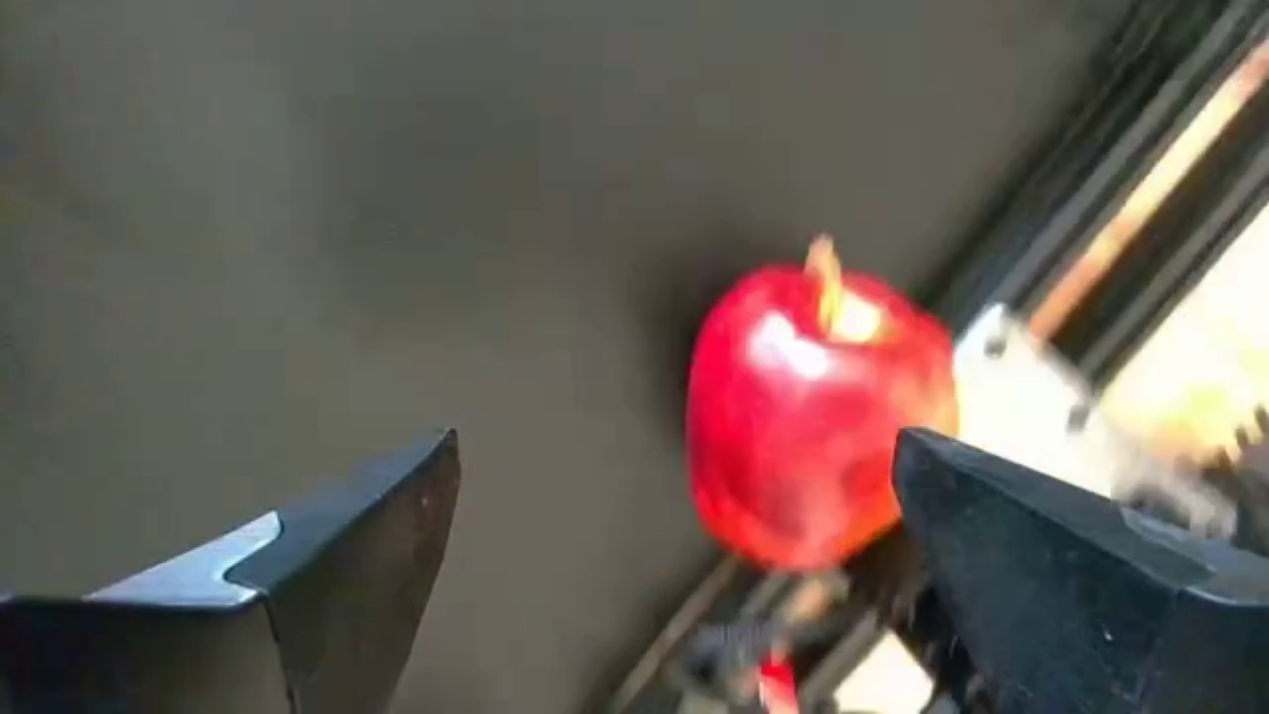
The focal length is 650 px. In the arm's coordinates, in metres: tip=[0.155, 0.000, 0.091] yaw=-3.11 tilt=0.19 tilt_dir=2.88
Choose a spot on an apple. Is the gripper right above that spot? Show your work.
Apple: at (817, 421)
Going straight down, the gripper lands at: (605, 272)
Gap right in the picture ≈ 0.047 m
Gap up in the picture ≈ -0.025 m
Picture right, in the arm's axes = (cos(yaw), sin(yaw)) = (cos(-3.11), sin(-3.11)) = (-1.000, -0.032)
Picture up, in the arm's axes = (-sin(yaw), cos(yaw)) = (0.032, -1.000)
Move = gap right × picture right + gap up × picture up = 0.047 × (-1.000, -0.032) + (-0.025) × (0.032, -1.000) = (-0.048, 0.023) m
Goal = tip + move = (0.155, 0.000) + (-0.048, 0.023) = (0.107, 0.023) m
Distance to move = √((-0.048)² + 0.023²) = 0.053 m
Lined up (within 0.02 m)? 0.053 ≥ 0.02, so no
